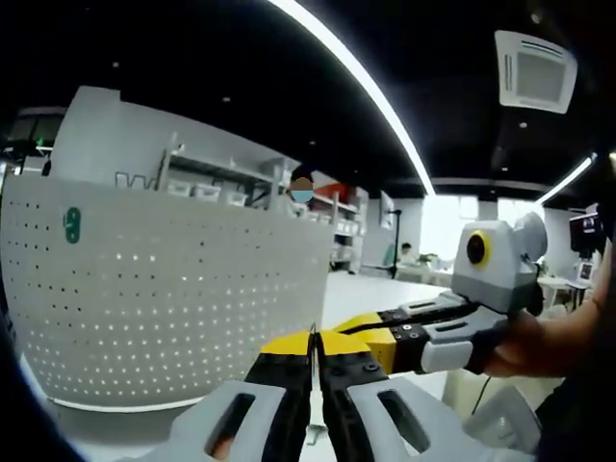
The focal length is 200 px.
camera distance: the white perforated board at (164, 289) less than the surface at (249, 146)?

Yes.

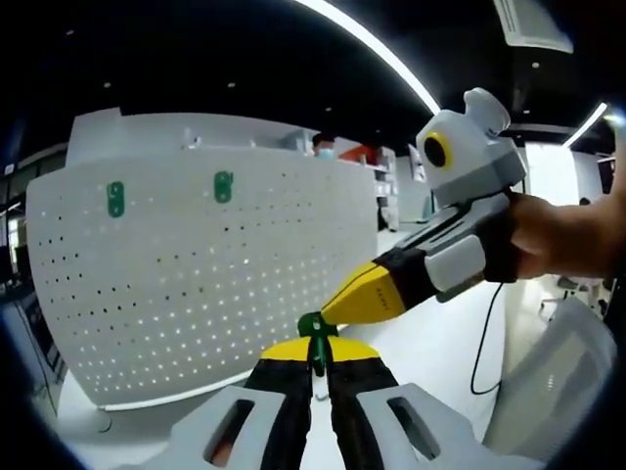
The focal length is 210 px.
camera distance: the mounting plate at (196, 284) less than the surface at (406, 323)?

Yes.

